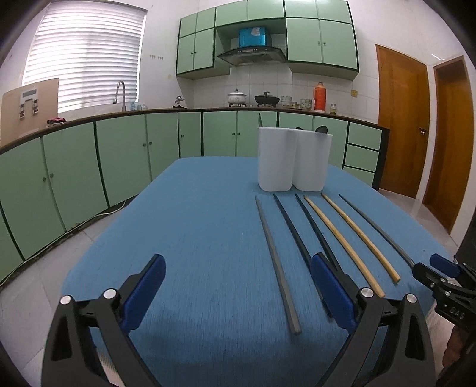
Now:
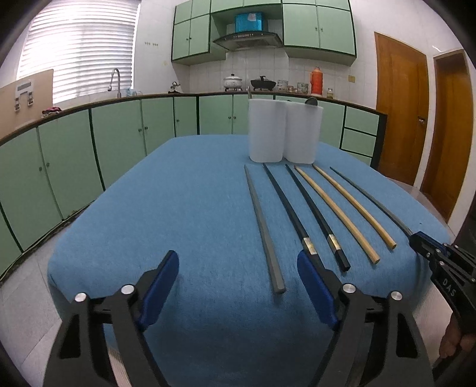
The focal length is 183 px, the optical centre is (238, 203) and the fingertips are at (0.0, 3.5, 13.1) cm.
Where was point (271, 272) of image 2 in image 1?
[287, 314]
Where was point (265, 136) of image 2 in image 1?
[275, 165]
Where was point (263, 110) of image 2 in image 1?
[274, 139]
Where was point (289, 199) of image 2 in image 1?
[301, 237]
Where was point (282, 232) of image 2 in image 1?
[296, 274]
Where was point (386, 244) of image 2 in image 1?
[391, 278]
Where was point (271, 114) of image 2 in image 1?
[281, 143]
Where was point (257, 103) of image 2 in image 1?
[267, 131]
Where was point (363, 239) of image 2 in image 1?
[370, 275]
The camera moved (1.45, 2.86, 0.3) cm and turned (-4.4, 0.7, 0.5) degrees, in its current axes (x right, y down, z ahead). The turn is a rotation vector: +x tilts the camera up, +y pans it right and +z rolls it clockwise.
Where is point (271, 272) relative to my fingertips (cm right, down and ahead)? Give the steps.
Same point in image 1: (287, 314)
Lens distortion: too large to triangulate
Depth by eye ≈ 12.6 cm
Right of the camera ≈ 2.4 cm
Down from the camera ≈ 5.1 cm
Offset = (right, down, depth) − fingertips = (2.4, 5.1, 12.6) − (0.0, 3.5, 13.1) = (2.4, 1.6, -0.5) cm
Between the fingers? maybe
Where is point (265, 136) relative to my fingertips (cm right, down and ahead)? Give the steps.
Same point in image 1: (275, 165)
Lens distortion: too large to triangulate
Depth by eye ≈ 32.0 cm
Right of the camera ≈ 5.1 cm
Down from the camera ≈ -12.3 cm
Offset = (right, down, depth) − fingertips = (5.1, -12.3, 32.0) − (0.0, 3.5, 13.1) = (5.1, -15.8, 18.9) cm
Between the fingers? no
